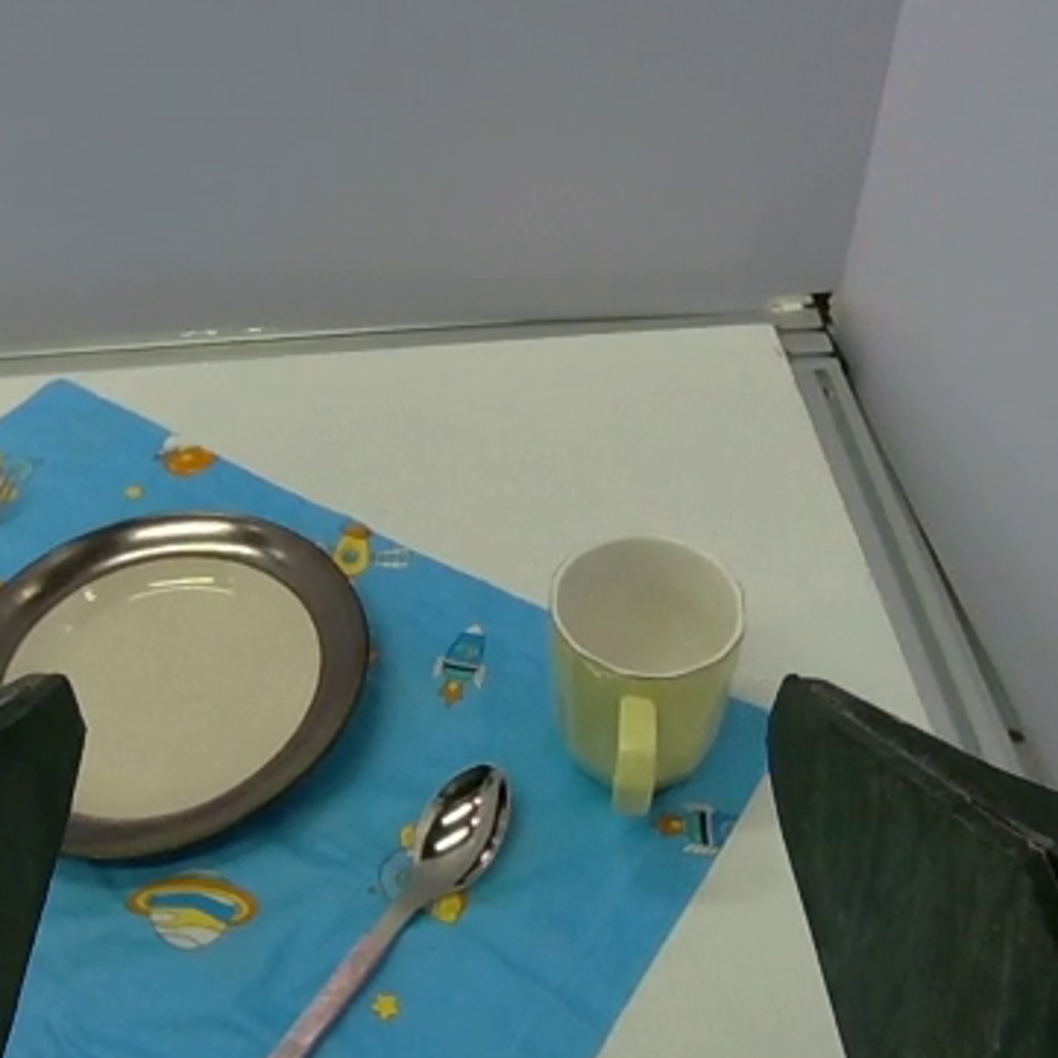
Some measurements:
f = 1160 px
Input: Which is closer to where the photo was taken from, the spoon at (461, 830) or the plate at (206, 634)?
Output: The spoon.
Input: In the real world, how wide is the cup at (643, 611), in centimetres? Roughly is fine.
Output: 7cm.
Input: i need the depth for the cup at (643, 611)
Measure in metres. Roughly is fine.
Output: 0.54m.
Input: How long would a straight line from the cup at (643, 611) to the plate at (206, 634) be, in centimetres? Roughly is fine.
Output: 24cm.
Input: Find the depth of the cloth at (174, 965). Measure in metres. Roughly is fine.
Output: 0.51m.
